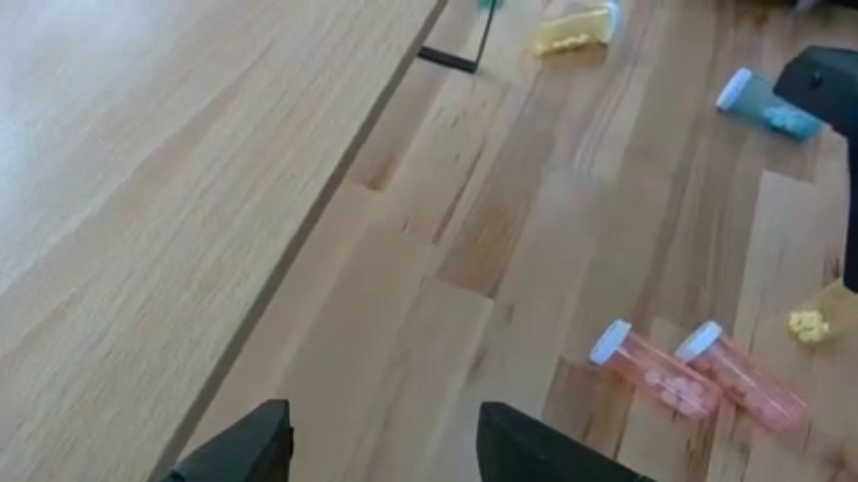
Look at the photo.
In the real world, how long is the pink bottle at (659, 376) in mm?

72 mm.

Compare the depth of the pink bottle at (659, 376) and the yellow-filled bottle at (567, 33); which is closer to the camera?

The pink bottle.

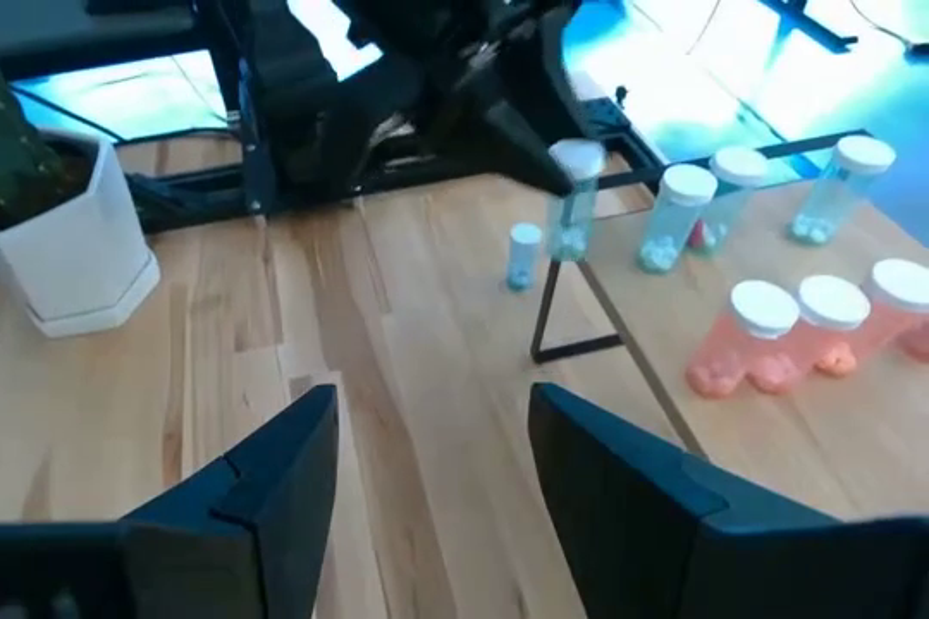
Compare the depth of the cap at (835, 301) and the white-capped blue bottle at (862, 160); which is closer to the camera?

The cap.

